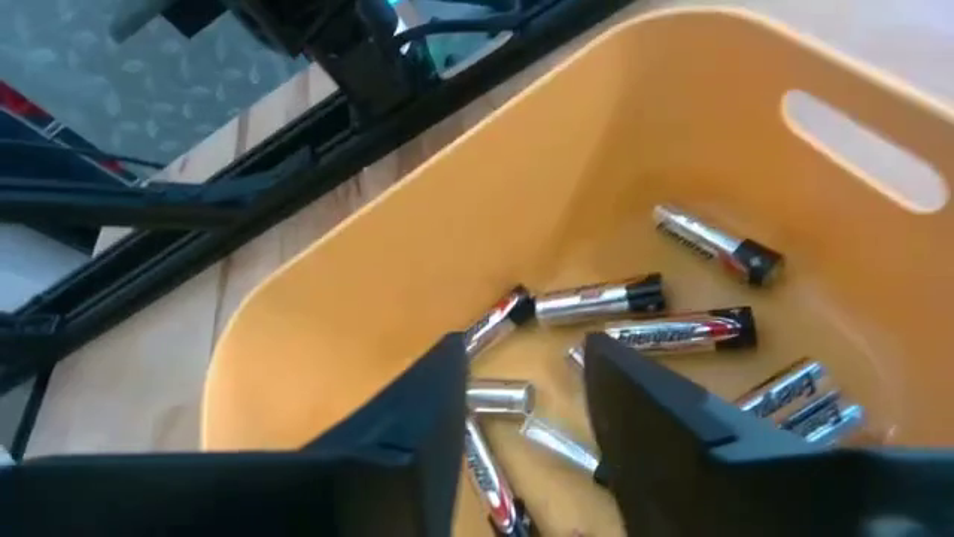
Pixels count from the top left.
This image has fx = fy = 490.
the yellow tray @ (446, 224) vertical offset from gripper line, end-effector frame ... Up by 0.7cm.
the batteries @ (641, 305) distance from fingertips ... 8.1cm.
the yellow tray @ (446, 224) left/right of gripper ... Left.
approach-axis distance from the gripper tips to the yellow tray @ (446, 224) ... 8.0cm.
